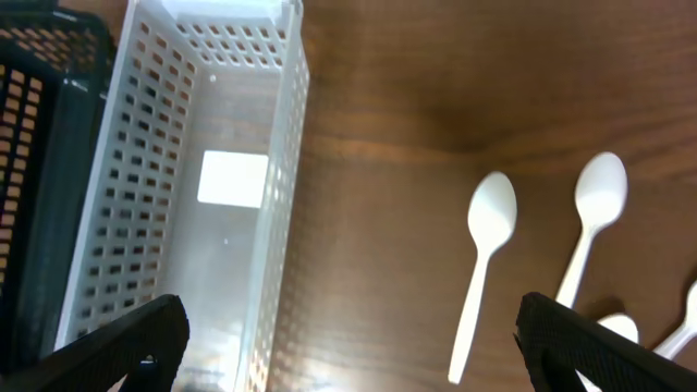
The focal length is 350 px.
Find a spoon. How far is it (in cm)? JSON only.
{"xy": [492, 213], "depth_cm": 28.4}
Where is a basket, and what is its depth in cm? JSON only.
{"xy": [182, 235], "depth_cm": 30.7}
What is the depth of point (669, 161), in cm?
27.9
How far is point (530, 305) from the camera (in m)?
0.089
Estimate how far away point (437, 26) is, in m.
0.311
